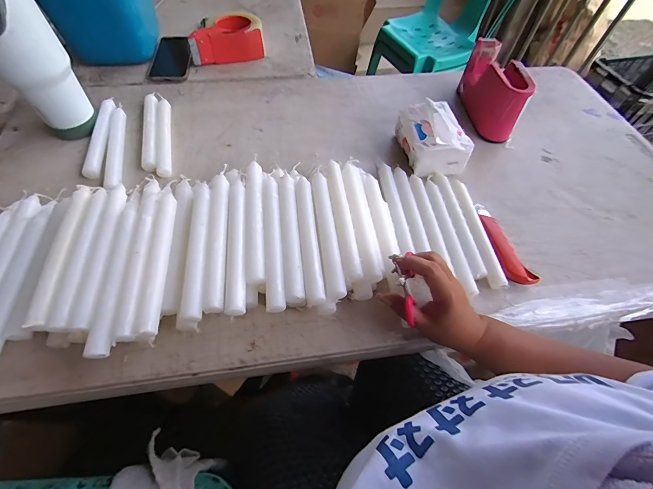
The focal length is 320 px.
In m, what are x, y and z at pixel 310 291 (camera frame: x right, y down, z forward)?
(-0.019, 0.054, 0.368)

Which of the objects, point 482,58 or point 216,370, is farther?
point 482,58

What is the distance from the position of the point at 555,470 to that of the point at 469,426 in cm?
6.1

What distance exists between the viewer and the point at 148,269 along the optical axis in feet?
1.225

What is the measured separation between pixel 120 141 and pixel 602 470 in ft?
2.278

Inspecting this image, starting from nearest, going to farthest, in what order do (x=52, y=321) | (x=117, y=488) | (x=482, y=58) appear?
1. (x=52, y=321)
2. (x=117, y=488)
3. (x=482, y=58)

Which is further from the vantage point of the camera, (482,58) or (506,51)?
(506,51)

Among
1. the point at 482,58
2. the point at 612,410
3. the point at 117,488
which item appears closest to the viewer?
the point at 612,410

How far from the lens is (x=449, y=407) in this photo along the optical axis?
262 mm

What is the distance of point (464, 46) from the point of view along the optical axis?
1417 millimetres

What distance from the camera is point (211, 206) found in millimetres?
422

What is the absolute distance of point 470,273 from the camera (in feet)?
1.418

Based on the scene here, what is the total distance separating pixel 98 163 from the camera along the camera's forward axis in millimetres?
513

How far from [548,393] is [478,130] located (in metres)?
0.534

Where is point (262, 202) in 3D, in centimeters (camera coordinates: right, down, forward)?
(-8.7, -5.7, 43.4)

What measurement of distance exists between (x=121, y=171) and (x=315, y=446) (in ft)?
1.749

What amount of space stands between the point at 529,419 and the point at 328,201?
317mm

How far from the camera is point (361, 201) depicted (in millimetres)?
459

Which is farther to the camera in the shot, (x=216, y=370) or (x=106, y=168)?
(x=106, y=168)

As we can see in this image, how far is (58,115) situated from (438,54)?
4.342 feet

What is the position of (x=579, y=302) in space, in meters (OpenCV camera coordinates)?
(0.342, 0.079, 0.432)

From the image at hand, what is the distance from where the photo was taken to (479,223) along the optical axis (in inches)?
18.85

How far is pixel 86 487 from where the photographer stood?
0.429 m
